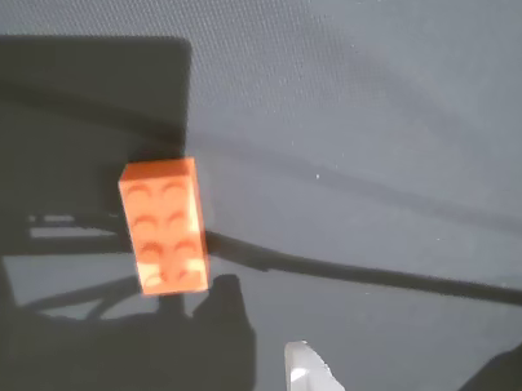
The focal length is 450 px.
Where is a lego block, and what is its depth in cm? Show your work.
Location: (160, 189)
Opposite edges: (155, 162), (173, 291)
Apparent size = √((173 − 155)² + (291 − 162)²) = 130 px
True size ≈ 3.3 cm
Depth = focal length × true size / apparent size = 450 × 3.3 / 130 = 11.4 cm
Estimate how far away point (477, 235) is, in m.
0.122
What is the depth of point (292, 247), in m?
0.124
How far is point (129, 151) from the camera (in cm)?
11.5
